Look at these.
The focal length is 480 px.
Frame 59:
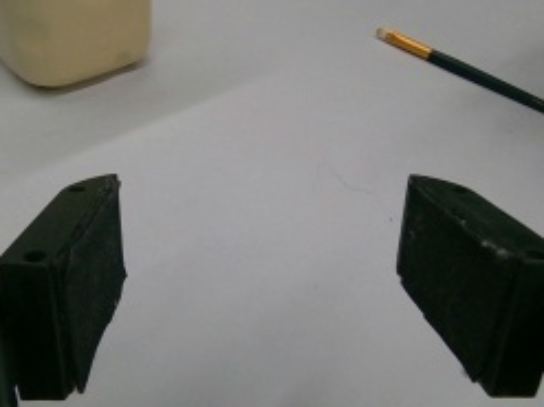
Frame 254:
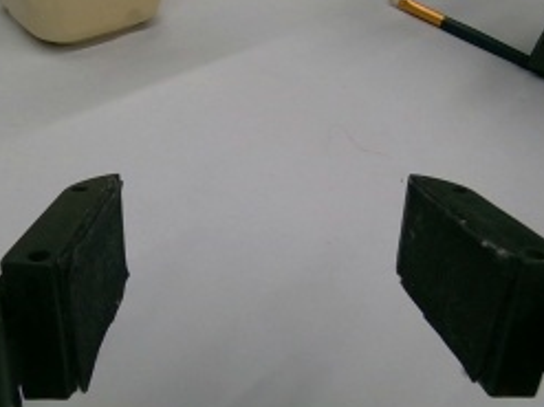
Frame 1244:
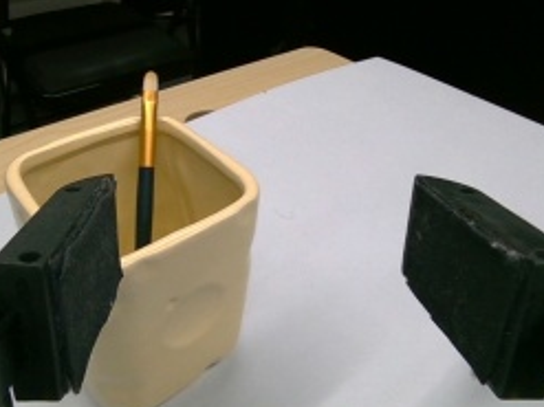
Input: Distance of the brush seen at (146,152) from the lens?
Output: 0.215m
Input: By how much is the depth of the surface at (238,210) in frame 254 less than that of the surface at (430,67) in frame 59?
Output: 0.141m
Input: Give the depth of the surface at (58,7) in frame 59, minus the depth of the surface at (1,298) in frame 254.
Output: 0.153m
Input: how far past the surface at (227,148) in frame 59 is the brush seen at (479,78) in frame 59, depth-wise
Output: 0.082m
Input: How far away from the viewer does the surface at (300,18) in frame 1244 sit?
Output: 1.397m
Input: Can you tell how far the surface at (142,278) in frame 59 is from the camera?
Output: 0.179m
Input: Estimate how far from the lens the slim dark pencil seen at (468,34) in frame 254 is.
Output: 0.328m
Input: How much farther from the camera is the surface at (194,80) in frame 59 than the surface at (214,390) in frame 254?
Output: 0.142m
